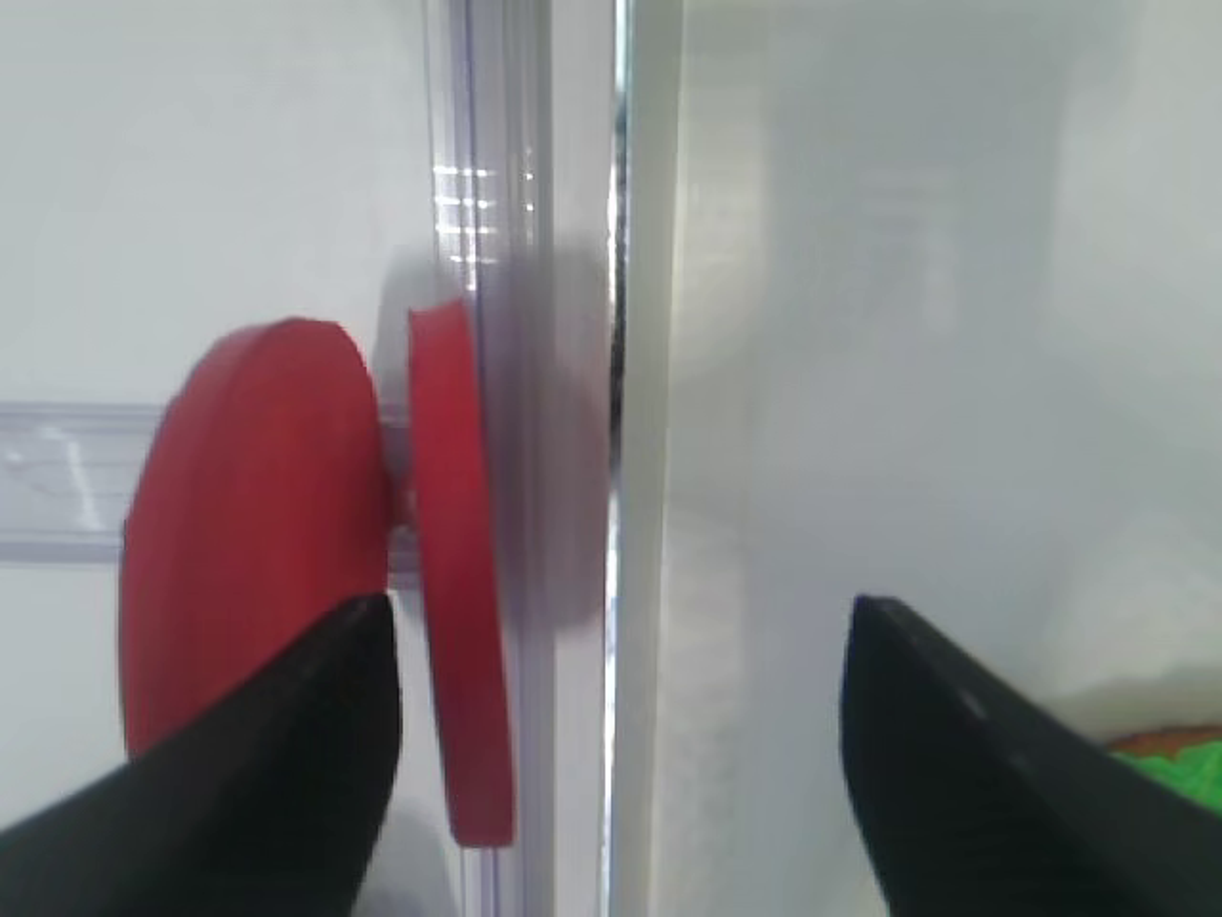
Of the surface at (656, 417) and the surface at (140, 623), the surface at (140, 623) is higher.
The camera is 176 millimeters above the tabletop.
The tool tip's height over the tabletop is 68 millimeters.
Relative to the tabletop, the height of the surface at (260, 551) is 64 millimeters.
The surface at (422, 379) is 63 millimeters above the tabletop.
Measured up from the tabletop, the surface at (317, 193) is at 0 millimeters.
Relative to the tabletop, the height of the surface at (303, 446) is 45 millimeters.
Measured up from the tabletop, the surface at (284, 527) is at 55 millimeters.
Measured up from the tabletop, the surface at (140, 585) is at 81 millimeters.
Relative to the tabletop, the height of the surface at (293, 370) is 46 millimeters.
